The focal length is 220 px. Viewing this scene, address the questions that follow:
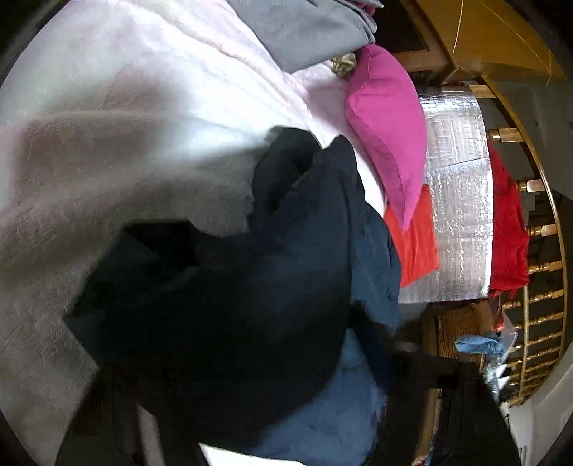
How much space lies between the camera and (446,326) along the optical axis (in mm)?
749

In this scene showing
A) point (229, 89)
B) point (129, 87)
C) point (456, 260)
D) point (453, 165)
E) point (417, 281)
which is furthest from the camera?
point (417, 281)

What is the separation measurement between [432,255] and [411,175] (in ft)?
2.087

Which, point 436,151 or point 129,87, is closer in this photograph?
point 129,87

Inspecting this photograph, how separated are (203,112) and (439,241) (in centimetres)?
104.4

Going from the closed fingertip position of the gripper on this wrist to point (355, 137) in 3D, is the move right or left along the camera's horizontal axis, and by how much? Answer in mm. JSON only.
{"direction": "right", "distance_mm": 142}

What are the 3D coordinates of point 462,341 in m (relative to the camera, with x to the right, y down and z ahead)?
(0.668, 0.364, 0.570)

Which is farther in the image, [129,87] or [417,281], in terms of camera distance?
[417,281]

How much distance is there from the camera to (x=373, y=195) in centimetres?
46.5

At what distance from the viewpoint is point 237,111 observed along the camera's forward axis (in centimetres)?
15.5

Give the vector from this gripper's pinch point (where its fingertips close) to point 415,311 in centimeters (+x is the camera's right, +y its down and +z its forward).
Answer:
(71.2, 32.9, 88.9)

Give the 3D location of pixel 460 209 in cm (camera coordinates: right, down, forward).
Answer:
(76.1, -15.6, 72.9)

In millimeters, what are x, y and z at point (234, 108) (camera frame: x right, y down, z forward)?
(-42, -112, 153)

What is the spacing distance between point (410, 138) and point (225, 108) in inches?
13.54

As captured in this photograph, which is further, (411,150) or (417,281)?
(417,281)

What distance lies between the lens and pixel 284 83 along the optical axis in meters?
0.225

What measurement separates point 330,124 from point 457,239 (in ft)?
2.738

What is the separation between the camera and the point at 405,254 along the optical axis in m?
0.779

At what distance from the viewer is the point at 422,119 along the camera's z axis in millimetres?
347

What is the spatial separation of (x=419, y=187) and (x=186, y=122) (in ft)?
1.637

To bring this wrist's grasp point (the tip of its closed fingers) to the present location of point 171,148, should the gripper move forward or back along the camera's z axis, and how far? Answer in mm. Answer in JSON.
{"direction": "back", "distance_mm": 26}

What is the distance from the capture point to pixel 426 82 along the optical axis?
0.562 m

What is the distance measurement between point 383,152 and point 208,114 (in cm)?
32.0

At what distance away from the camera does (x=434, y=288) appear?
3.000 ft

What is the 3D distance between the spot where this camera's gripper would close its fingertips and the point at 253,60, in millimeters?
247

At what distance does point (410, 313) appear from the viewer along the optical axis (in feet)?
3.423

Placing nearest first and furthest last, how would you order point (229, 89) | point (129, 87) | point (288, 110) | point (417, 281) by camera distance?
point (129, 87)
point (229, 89)
point (288, 110)
point (417, 281)
